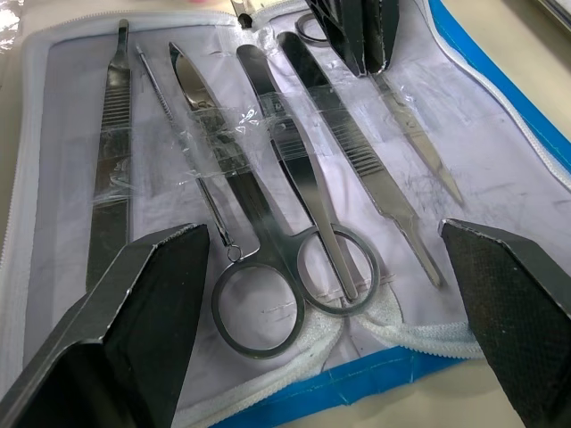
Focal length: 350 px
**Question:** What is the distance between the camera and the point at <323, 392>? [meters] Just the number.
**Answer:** 0.085

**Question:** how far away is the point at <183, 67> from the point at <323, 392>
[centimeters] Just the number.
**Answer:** 12.4

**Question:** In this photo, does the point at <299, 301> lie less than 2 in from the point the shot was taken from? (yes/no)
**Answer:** No.

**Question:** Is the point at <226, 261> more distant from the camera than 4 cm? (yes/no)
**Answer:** Yes.

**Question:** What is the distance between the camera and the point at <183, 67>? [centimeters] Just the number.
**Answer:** 13.8

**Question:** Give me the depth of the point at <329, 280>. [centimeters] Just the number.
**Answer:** 9.8

